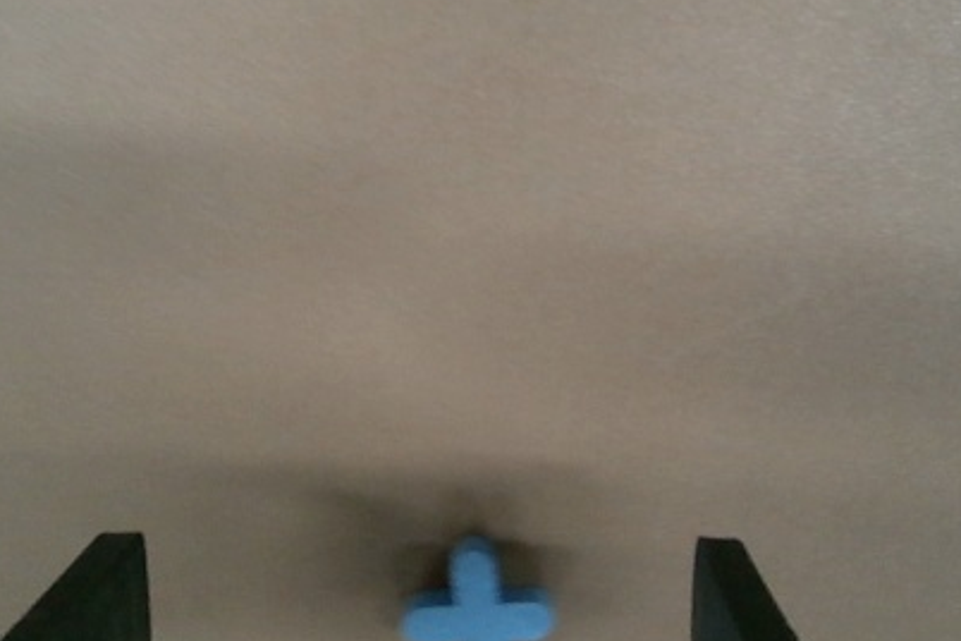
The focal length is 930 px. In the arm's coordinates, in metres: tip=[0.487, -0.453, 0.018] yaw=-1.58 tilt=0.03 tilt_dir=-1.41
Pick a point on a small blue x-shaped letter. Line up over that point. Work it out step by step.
Small blue x-shaped letter: pixel (476, 615)
Where the gripper would land: (425, 532)
Offset right in the image ≈ 0.010 m
Offset up in the image ≈ -0.015 m
Image right, in the arm's axes = (cos(yaw), sin(yaw)) = (cos(-1.58), sin(-1.58)) = (-0.009, -1.000)
Image up, in the arm's axes = (-sin(yaw), cos(yaw)) = (1.000, -0.009)
Move = offset right × image right + offset up × image up = 0.010 × (-0.009, -1.000) + (-0.015) × (1.000, -0.009) = (-0.015, -0.010) m
New position = tip + move = (0.487, -0.453) + (-0.015, -0.010) = (0.472, -0.463) m
Length of the move = √((-0.015)² + (-0.010)²) = 0.018 m
Lined up to begin with (within 0.02 m)? 0.018 < 0.02, so yes
